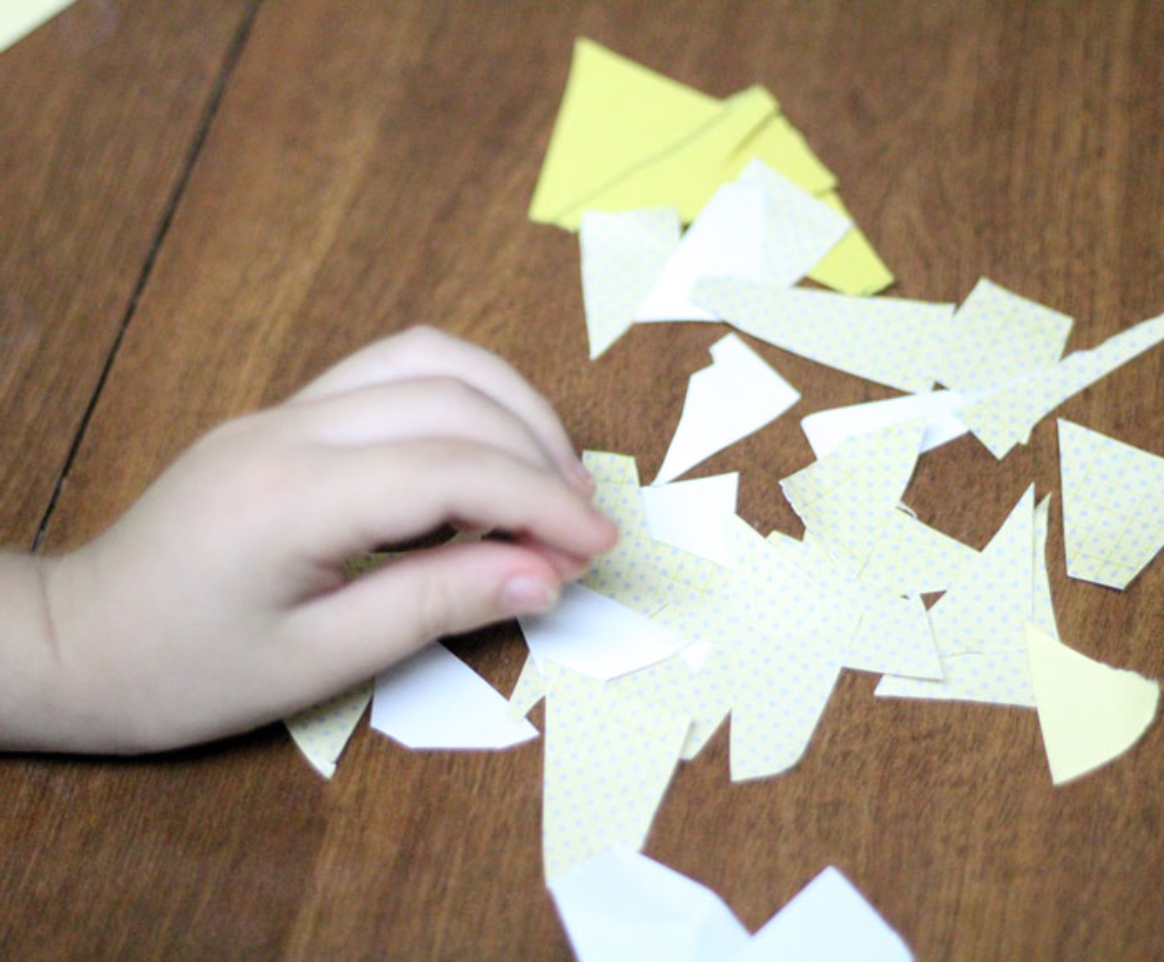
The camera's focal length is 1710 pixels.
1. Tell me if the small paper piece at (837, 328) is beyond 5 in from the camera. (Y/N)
Y
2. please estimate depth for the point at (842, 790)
11.2 in
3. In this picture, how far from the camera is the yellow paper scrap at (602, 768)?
11.4 in
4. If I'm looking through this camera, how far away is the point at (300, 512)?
10.3 in
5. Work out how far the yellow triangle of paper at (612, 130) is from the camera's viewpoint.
14.0 in
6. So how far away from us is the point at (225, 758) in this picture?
11.4 in
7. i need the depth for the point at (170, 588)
10.6 in
